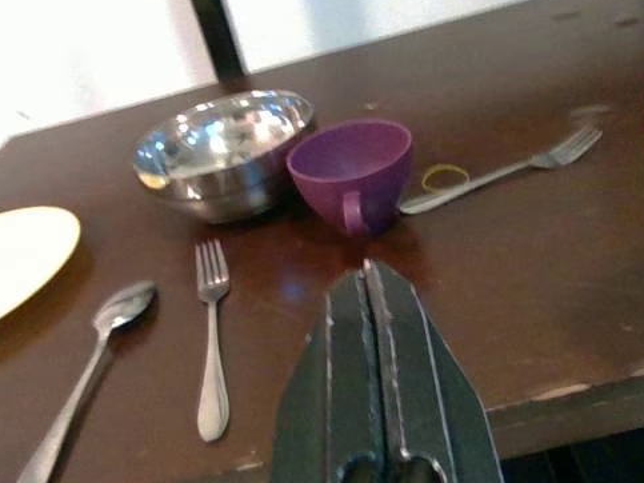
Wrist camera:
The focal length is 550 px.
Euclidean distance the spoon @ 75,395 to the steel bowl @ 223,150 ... 0.240 m
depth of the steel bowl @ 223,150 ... 0.482 m
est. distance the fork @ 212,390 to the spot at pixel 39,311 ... 0.195 m
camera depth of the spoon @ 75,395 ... 0.335 m
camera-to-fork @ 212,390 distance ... 0.317 m
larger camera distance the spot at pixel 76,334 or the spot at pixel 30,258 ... the spot at pixel 30,258
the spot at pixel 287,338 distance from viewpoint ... 0.342 m
